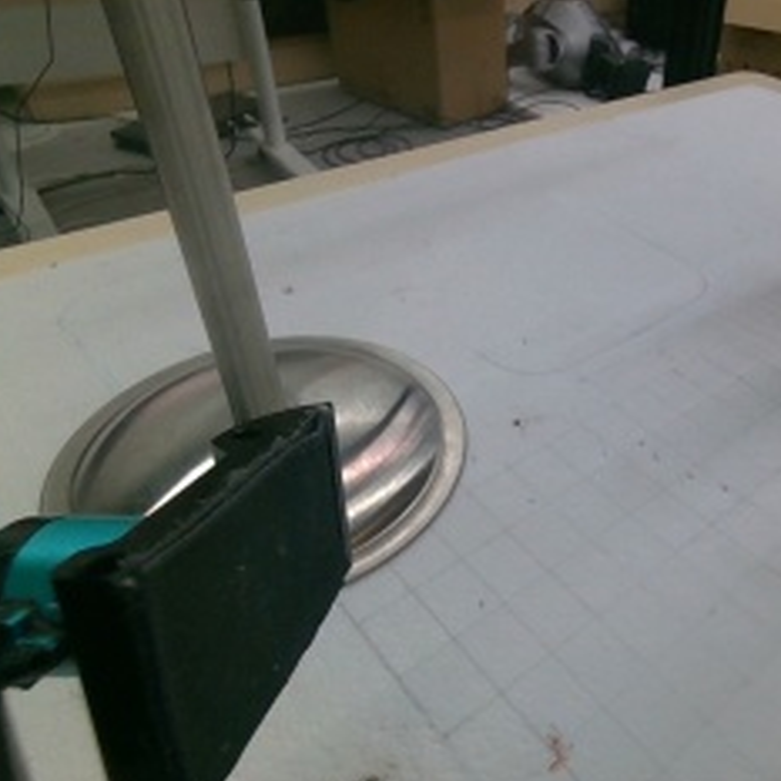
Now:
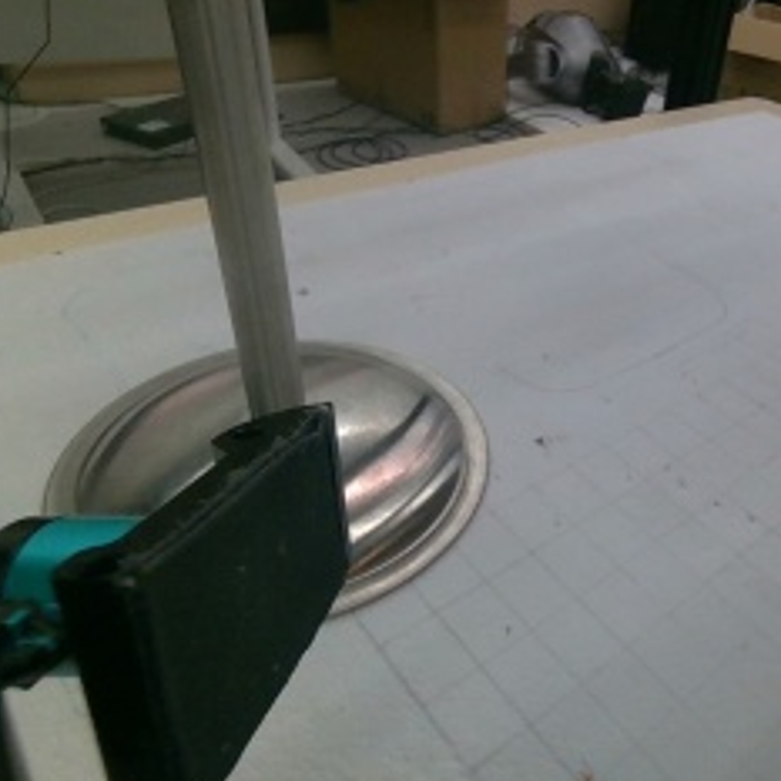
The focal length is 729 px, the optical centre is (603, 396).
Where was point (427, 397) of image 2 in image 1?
[410, 387]
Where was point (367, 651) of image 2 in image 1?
[345, 629]
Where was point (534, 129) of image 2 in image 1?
[535, 116]
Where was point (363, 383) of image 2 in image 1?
[351, 377]
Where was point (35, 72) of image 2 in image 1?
[43, 90]
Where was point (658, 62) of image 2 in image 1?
[658, 41]
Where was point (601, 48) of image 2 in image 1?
[600, 31]
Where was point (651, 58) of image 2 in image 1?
[652, 38]
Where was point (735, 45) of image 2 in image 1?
[732, 18]
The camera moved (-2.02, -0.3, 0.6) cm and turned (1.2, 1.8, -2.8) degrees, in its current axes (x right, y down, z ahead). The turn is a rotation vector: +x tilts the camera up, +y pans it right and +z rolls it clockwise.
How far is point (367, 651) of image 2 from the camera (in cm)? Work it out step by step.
Match in image 1: (345, 629)
Lens distortion: small
Without the rotation = (345, 629) rotated by (-1.2, -1.8, 2.8) degrees = (305, 635)
Disparity in x = 305 - 367 = -62 px
Pixels from centre = 305 - 603 = -298 px
Depth = (focal length × move right - pixels from centre × move ahead) / disparity = (729 × (-2.02) - (-298) × 0.6) / (-62) = (-1472.58 - (-178.8)) / (-62) = -1293.78 / (-62) = 20.9 cm
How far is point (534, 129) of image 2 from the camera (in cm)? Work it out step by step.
Match in image 1: (535, 116)
Lens distortion: small
Without the rotation = (535, 116) rotated by (-1.2, -1.8, 2.8) degrees = (526, 129)
Disparity in x = 526 - 534 = -8 px, too small to triangulate
Depth by eye ≈ 223.7 cm
